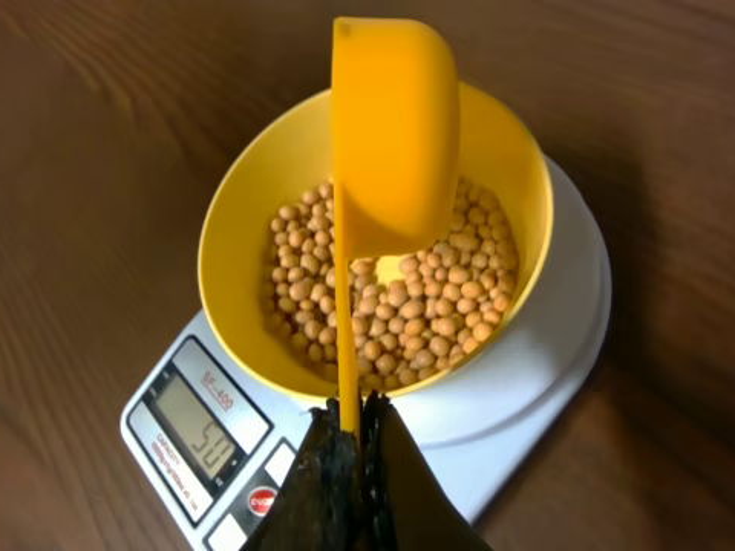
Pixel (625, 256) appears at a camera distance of 214mm.
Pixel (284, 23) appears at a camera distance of 354mm.
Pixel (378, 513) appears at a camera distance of 63mm.
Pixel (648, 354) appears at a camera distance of 196mm.
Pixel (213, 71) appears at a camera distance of 356mm.
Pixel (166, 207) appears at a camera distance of 312mm.
